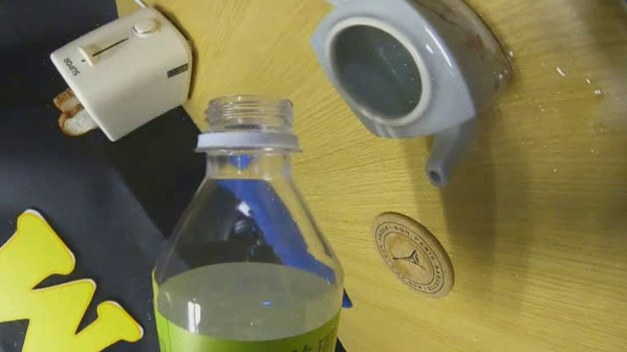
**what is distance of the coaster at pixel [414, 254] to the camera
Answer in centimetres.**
Around 33.2 centimetres

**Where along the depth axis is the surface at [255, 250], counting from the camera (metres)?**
Around 0.085 metres

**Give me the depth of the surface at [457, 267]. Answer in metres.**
Around 0.284 metres

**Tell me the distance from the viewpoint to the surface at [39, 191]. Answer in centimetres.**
Around 42.6 centimetres

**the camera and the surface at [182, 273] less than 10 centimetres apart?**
Yes

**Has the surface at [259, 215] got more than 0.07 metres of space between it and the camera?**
Yes

